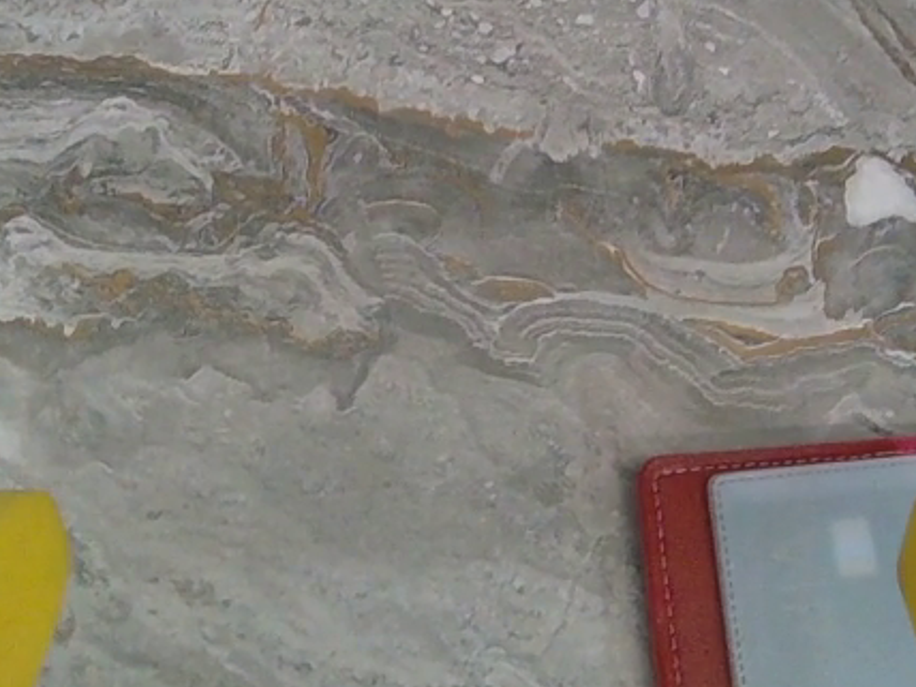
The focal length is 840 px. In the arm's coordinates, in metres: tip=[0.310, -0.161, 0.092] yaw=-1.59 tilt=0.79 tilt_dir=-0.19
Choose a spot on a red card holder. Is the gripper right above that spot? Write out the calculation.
Red card holder: at (690, 660)
Going straight down, the gripper lands at: (417, 525)
Offset right in the picture ≈ 0.053 m
Offset up in the picture ≈ -0.024 m
Picture right, in the arm's axes = (cos(yaw), sin(yaw)) = (cos(-1.59), sin(-1.59)) = (-0.019, -1.000)
Picture up, in the arm's axes = (-sin(yaw), cos(yaw)) = (1.000, -0.019)
Move = offset right * picture right + offset up * picture up = 0.053 * (-0.019, -1.000) + (-0.024) * (1.000, -0.019) = (-0.025, -0.053) m
Goal = tip + move = (0.310, -0.161) + (-0.025, -0.053) = (0.285, -0.214) m
Distance to move = sqrt((-0.025)^2 + (-0.053)^2) = 0.059 m
Lined up (within 0.02 m)? 0.059 >= 0.02, so no
